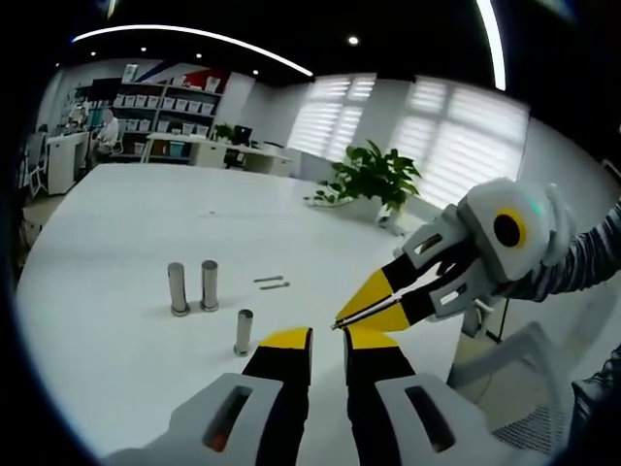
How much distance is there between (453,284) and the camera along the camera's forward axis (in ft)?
0.433

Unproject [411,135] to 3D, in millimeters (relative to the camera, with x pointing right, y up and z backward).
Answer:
(1233, 1434, -2435)

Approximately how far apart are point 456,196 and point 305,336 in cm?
267.0

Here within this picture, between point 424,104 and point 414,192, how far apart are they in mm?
2475

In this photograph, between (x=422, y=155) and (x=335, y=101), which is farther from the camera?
(x=335, y=101)

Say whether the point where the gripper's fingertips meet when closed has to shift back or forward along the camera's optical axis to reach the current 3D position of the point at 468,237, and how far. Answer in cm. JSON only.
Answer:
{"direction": "forward", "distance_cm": 2.2}

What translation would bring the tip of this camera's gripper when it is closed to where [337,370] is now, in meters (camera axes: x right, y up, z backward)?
(0.012, -0.097, -0.091)

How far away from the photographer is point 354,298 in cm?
14.1

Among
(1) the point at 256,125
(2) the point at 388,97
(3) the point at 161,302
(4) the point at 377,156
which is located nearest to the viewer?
(3) the point at 161,302

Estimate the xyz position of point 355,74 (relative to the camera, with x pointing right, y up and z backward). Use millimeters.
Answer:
(617, 3157, -3013)

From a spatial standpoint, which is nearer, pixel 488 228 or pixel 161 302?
pixel 488 228

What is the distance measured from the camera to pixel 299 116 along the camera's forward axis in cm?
396.3

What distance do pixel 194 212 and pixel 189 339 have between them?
14.12 inches

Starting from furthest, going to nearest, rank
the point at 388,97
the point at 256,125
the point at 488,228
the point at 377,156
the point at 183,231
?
the point at 256,125 > the point at 388,97 > the point at 377,156 > the point at 183,231 > the point at 488,228

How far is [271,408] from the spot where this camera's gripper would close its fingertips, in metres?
0.075

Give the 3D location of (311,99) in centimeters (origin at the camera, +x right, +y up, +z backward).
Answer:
(-25.2, 300.3, -373.6)

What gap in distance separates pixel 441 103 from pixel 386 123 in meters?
0.926

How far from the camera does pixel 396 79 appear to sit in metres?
2.479

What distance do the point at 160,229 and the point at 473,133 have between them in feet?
9.978

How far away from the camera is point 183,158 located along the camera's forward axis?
3.458 metres

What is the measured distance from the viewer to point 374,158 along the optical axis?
2.887 ft

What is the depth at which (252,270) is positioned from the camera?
12.97 inches

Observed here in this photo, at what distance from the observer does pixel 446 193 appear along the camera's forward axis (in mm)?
2199

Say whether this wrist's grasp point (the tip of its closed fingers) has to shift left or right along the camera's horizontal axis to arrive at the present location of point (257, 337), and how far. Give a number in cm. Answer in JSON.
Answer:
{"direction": "left", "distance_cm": 8.1}

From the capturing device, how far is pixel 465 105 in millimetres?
1863

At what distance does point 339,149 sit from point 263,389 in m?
3.620
